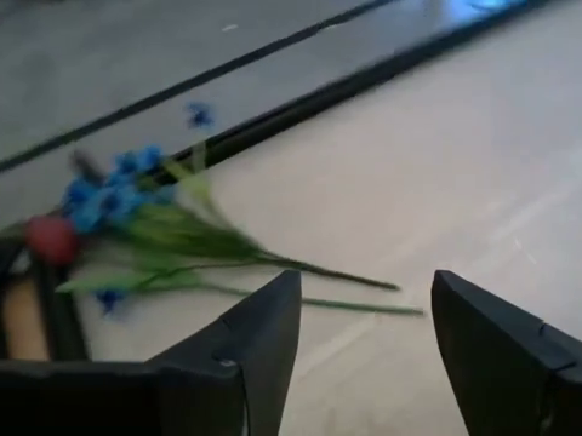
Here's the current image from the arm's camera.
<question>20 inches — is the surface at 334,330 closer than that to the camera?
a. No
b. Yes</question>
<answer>b. Yes</answer>
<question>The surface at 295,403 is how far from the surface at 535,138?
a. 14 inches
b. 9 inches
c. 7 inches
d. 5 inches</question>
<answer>a. 14 inches</answer>
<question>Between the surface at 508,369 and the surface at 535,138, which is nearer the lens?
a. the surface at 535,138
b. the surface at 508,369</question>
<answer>b. the surface at 508,369</answer>
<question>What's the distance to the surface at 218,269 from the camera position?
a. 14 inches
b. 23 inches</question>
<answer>a. 14 inches</answer>
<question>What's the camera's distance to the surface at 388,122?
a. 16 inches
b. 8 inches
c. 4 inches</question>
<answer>a. 16 inches</answer>
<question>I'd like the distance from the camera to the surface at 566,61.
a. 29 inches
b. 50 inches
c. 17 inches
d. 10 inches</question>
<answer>c. 17 inches</answer>
